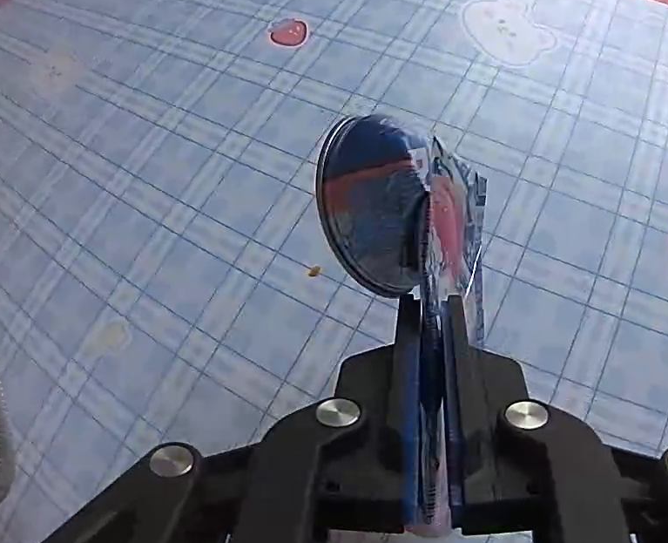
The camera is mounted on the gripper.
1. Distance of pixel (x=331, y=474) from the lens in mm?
about 75 mm
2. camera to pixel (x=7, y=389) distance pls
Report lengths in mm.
about 248 mm
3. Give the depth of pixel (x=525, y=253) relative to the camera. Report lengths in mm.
about 231 mm
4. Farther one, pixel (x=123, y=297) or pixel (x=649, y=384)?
pixel (x=123, y=297)
